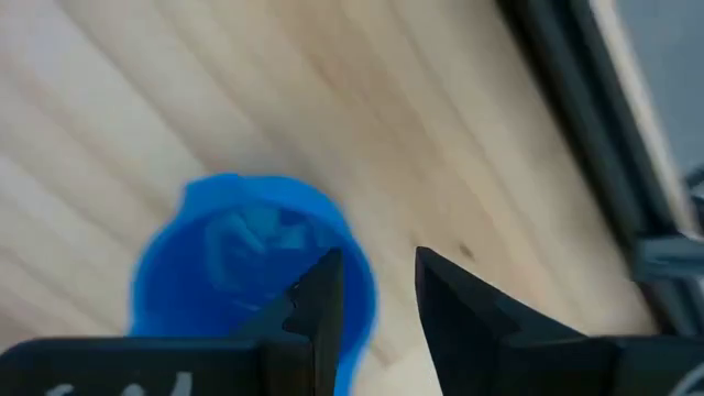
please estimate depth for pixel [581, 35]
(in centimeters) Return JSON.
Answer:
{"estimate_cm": 13.8}
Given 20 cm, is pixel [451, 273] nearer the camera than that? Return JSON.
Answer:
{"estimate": true}
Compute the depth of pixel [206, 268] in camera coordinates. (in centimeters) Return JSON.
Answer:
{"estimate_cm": 15.9}
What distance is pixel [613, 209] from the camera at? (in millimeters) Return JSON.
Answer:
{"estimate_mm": 171}
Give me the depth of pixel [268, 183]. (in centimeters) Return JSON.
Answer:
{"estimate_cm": 15.3}
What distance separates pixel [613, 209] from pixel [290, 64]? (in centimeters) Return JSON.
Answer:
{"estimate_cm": 16.6}
